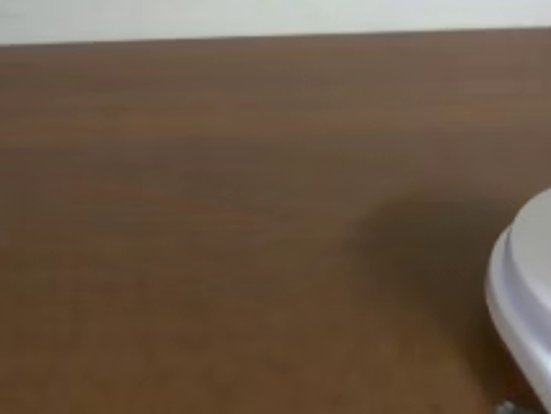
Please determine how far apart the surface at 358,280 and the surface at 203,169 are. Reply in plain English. Between the surface at 358,280 and the surface at 203,169, the distance is 0.116 m.
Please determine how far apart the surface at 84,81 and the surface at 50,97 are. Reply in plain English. Between the surface at 84,81 and the surface at 50,97, the distance is 0.031 m.
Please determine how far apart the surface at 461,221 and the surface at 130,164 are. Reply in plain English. Between the surface at 461,221 and the surface at 130,164, the distance is 0.175 m.
